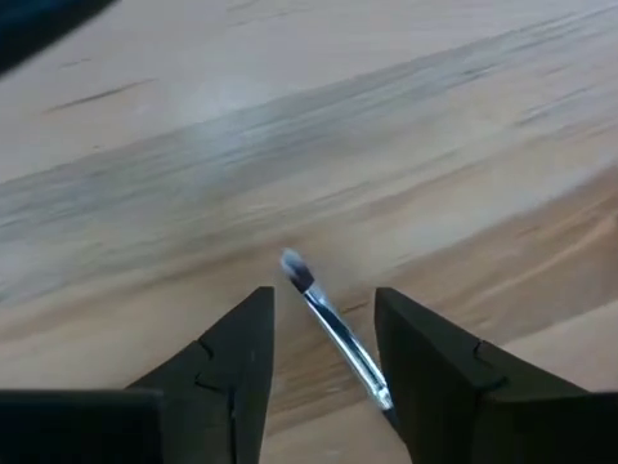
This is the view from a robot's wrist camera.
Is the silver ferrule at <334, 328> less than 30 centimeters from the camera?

Yes

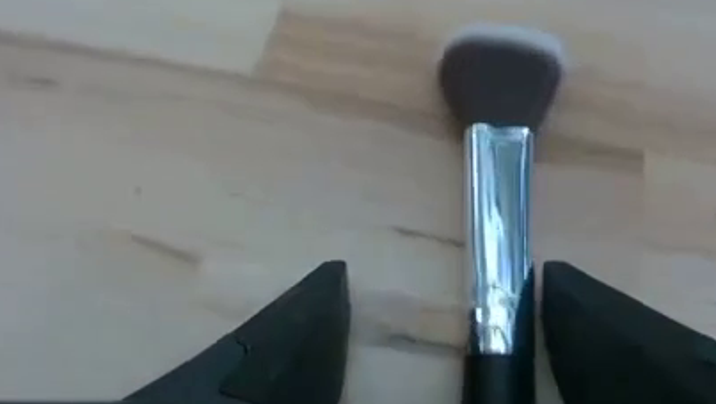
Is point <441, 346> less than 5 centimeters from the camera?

No

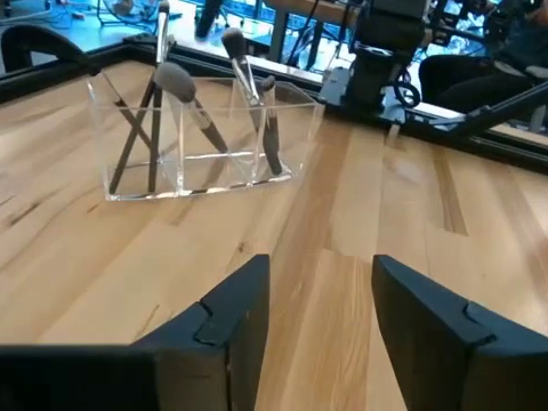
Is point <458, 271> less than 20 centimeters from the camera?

No

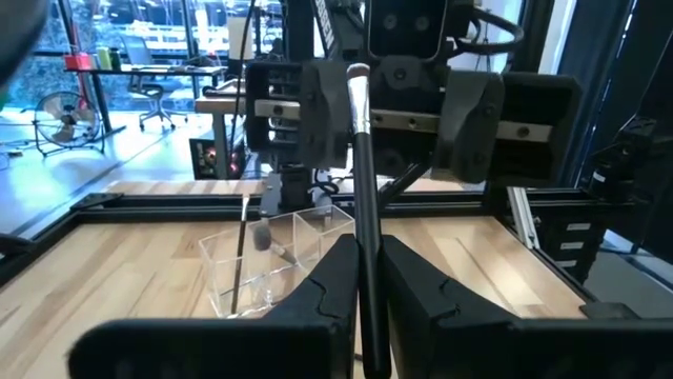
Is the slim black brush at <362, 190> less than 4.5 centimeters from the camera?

No

